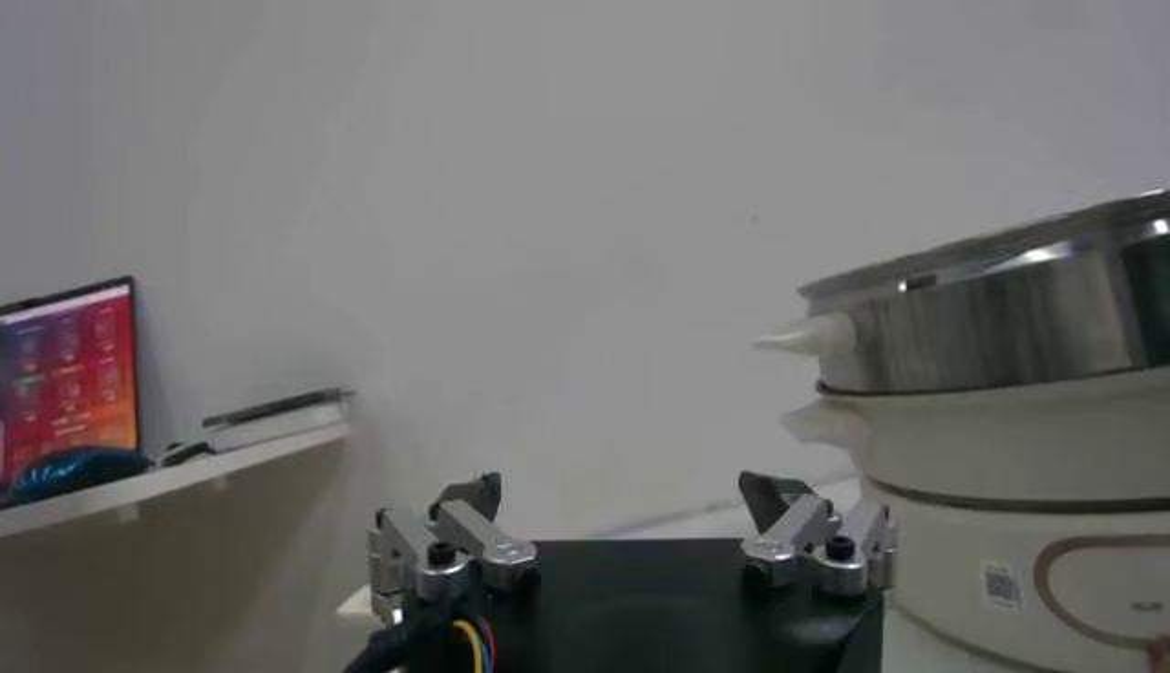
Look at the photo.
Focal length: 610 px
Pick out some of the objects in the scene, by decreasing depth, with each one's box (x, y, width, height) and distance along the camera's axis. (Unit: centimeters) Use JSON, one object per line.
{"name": "tablet with red screen", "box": [0, 278, 141, 205], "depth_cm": 70.9}
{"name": "blue computer mouse", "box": [11, 446, 141, 55], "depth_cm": 48.5}

